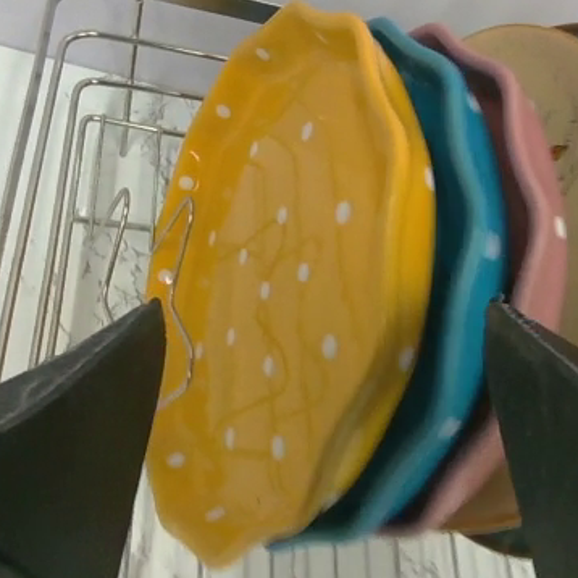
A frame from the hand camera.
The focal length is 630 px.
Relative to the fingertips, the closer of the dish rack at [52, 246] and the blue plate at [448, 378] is the blue plate.
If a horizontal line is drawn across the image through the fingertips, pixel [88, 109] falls above it.
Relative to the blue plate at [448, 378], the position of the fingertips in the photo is higher.
